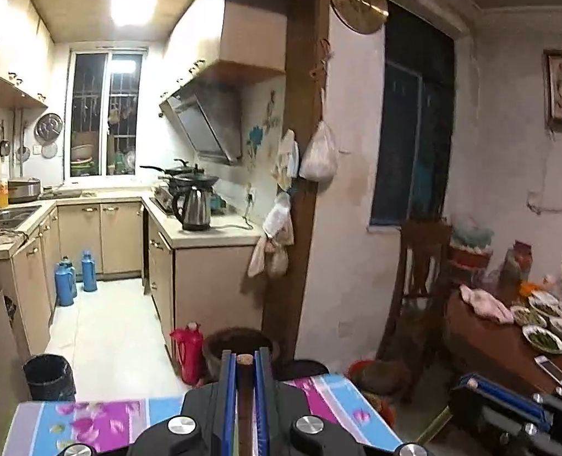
[request] Depth of pixel 146,444 from the viewer? Tell me briefly.
[reply] Pixel 146,444 is at a depth of 0.06 meters.
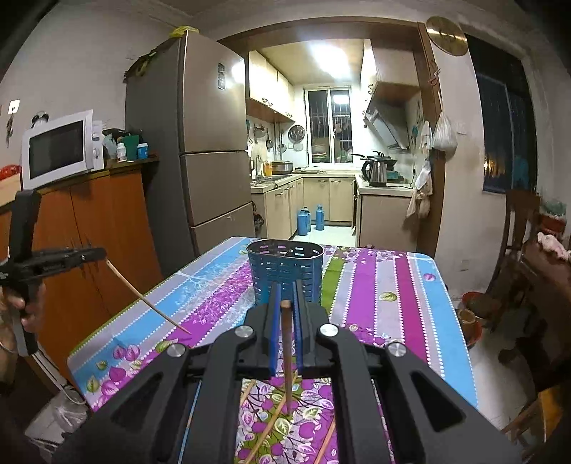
[request] Depth of pixel 341,294 from the viewer? Tell me briefly.
[reply] Pixel 341,294 is at a depth of 0.50 meters.
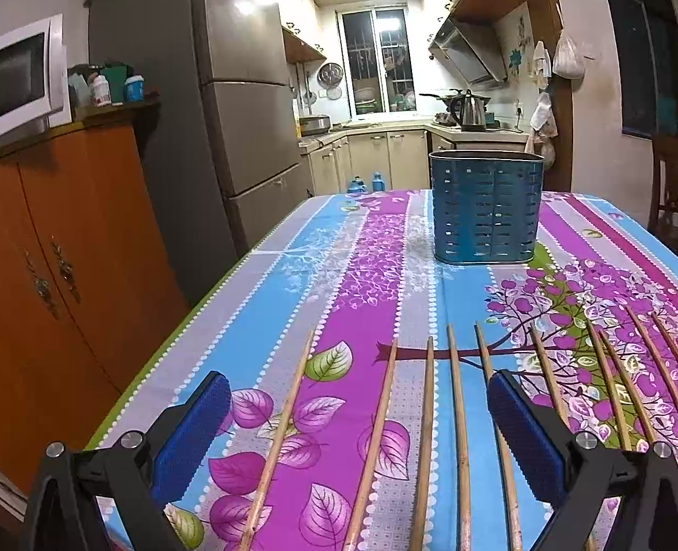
[request] Depth of pixel 371,409 from the viewer? Tell me briefly.
[reply] Pixel 371,409 is at a depth of 0.23 meters.
